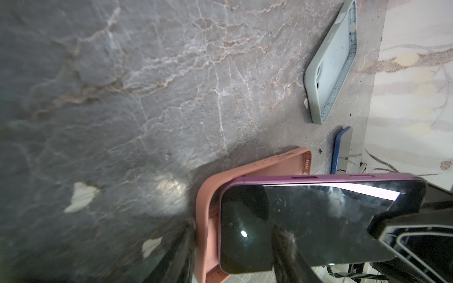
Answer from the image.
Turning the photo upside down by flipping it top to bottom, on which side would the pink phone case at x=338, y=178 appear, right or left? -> Right.
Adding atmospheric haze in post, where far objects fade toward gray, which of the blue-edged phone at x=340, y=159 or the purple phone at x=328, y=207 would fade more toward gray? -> The blue-edged phone.
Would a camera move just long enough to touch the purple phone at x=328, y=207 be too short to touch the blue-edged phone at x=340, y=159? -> Yes.
